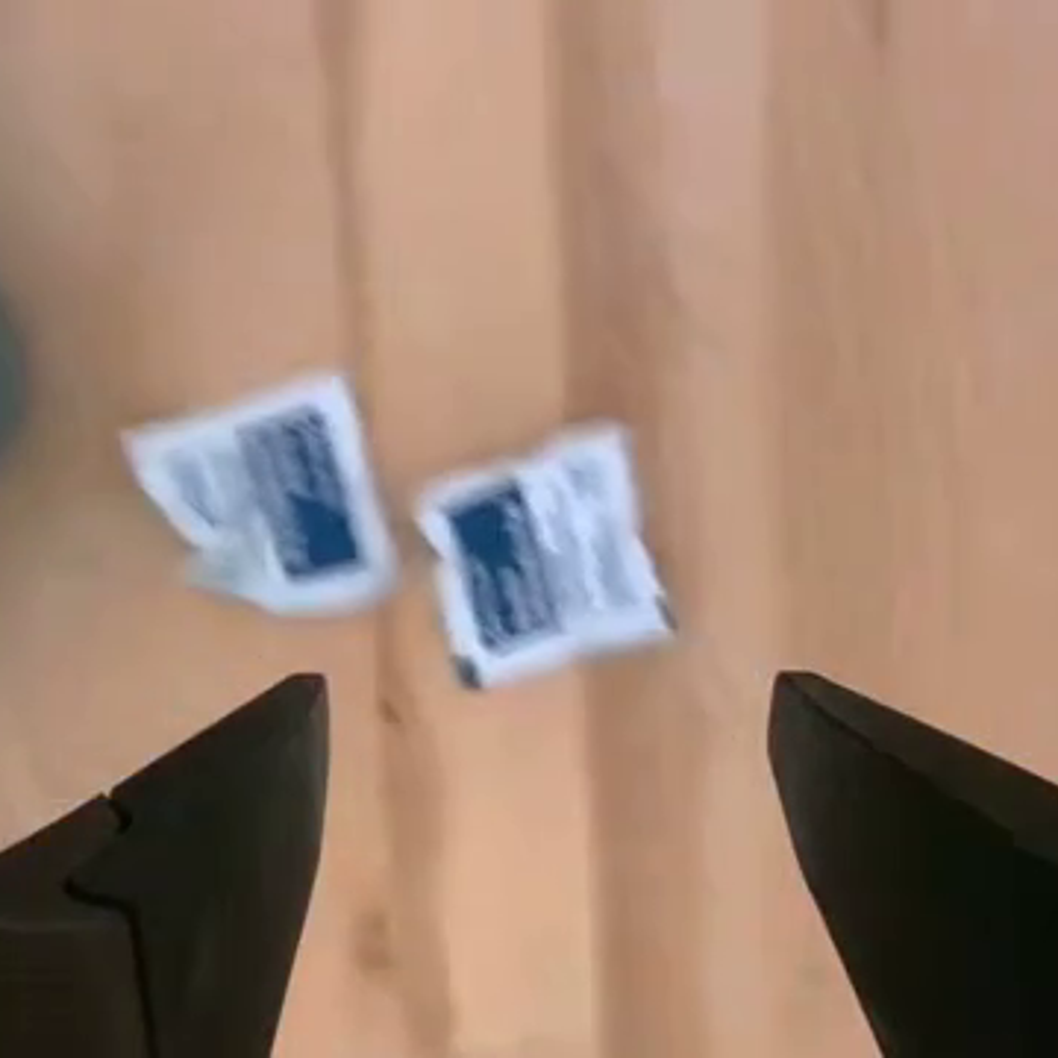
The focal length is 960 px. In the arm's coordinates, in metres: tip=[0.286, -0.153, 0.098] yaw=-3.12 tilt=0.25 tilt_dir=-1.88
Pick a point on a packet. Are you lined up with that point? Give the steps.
Packet: at (551, 598)
Spot straight below the gripper: (470, 577)
Gap right in the image ≈ 0.018 m
Gap up in the image ≈ -0.004 m
Image right, in the arm's axes = (cos(yaw), sin(yaw)) = (cos(-3.12), sin(-3.12)) = (-1.000, -0.022)
Image up, in the arm's axes = (-sin(yaw), cos(yaw)) = (0.022, -1.000)
Move = gap right × image right + gap up × image up = 0.018 × (-1.000, -0.022) + (-0.004) × (0.022, -1.000) = (-0.018, 0.004) m
Target = tip + move = (0.286, -0.153) + (-0.018, 0.004) = (0.268, -0.149) m
Distance to move = √((-0.018)² + 0.004²) = 0.018 m
Lined up (within 0.02 m)? 0.018 < 0.02, so yes
